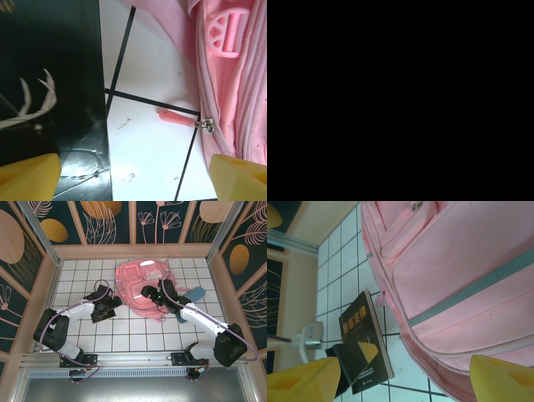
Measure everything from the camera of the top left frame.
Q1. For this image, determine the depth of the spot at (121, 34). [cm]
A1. 12.2 centimeters

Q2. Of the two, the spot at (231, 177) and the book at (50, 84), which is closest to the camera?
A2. the spot at (231, 177)

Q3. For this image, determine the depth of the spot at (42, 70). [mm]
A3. 102 millimeters

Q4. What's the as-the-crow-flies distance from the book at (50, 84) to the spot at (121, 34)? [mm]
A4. 61 millimeters

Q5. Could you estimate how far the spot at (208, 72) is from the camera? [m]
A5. 0.127 meters

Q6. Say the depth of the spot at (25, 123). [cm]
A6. 10.2 centimeters

